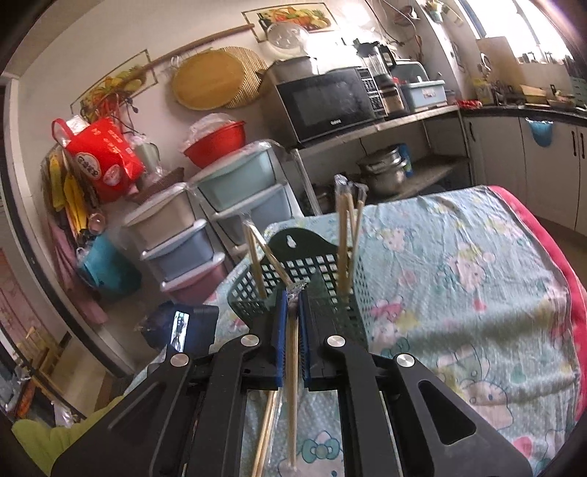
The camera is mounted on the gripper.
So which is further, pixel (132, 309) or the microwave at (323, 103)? My answer is pixel (132, 309).
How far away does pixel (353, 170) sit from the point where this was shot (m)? Somewhere near 1.231 meters.
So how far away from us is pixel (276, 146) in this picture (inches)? Depth: 32.2 inches.
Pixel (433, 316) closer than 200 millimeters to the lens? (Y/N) N
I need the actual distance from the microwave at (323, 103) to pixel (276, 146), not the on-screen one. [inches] roughly 10.5 inches
